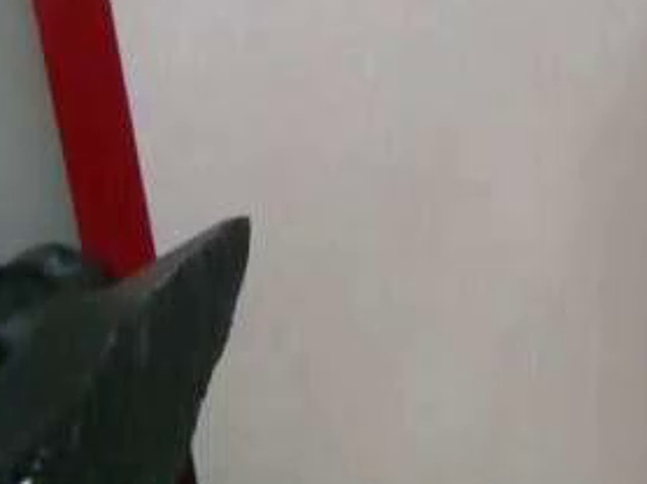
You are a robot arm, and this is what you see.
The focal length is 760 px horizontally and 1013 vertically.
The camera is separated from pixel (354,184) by 54 cm.
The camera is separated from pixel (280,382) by 61 cm.
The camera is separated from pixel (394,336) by 57 cm.
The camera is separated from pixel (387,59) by 51 cm.
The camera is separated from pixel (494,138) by 50 cm.
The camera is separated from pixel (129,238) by 77 cm.
